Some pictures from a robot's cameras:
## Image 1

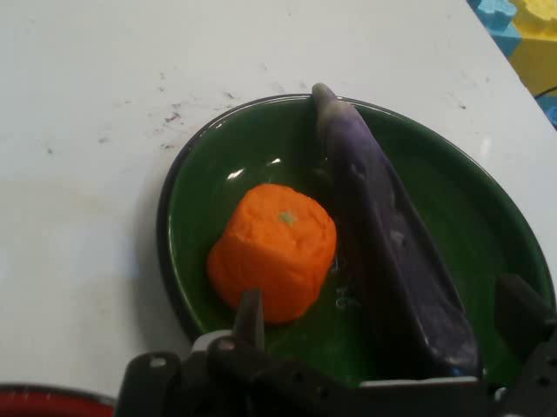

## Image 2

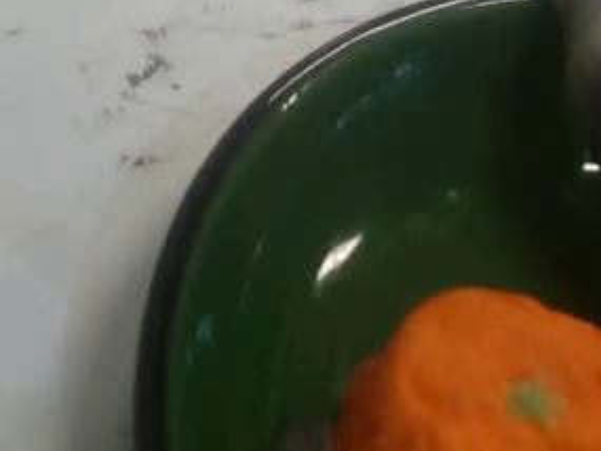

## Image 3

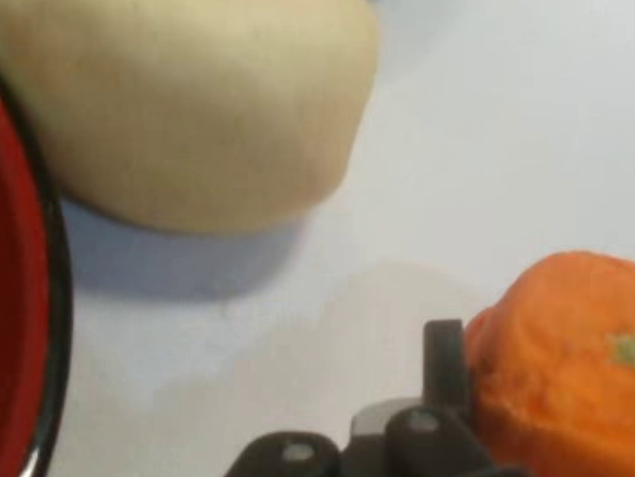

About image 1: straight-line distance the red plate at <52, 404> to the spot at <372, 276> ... 16.3 cm
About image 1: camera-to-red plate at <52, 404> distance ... 19.2 cm
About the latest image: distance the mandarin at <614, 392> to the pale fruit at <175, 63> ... 10.7 cm
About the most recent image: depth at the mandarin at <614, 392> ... 16.1 cm
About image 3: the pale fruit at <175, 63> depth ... 21.4 cm
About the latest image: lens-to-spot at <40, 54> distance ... 22.3 cm
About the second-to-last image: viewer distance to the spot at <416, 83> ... 27.9 cm
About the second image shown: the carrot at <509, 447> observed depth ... 19.5 cm
